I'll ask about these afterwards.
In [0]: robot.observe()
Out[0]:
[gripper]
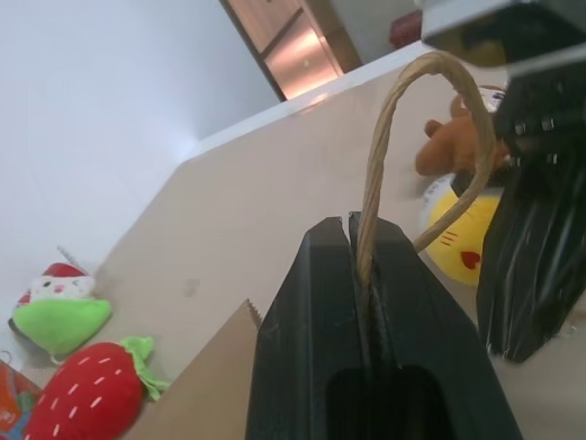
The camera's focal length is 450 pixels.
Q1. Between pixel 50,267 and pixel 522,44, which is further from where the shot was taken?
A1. pixel 50,267

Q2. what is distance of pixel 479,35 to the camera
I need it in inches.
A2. 5.1

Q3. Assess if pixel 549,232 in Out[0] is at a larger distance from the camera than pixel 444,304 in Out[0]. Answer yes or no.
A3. yes

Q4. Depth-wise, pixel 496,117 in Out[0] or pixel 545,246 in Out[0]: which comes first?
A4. pixel 545,246 in Out[0]

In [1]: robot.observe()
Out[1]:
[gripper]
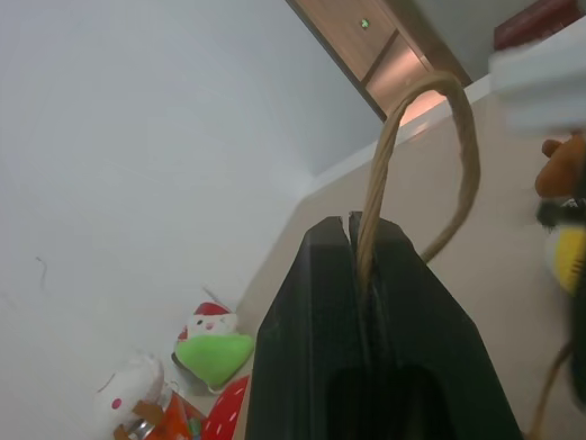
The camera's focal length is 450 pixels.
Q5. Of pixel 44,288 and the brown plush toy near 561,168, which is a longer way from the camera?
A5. pixel 44,288

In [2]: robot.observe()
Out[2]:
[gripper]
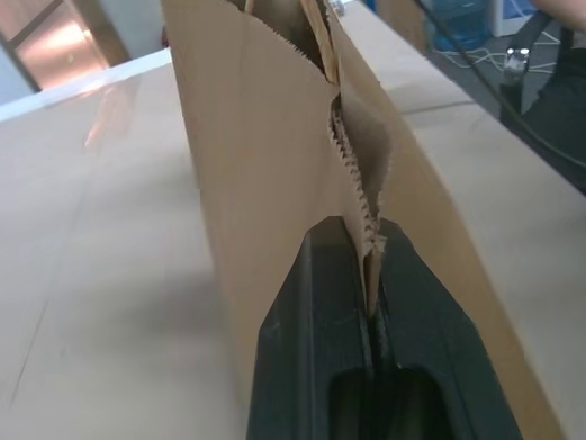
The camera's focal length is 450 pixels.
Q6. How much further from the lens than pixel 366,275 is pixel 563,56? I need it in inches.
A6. 30.7

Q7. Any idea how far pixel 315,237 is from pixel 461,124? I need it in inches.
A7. 12.3

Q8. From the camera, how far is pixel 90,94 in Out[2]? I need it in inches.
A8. 26.8

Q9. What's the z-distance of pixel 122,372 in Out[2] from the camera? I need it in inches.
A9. 10.5

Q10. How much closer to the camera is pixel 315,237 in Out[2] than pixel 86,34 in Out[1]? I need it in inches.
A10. 28.8

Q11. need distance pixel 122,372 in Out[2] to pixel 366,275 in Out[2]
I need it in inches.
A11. 9.4

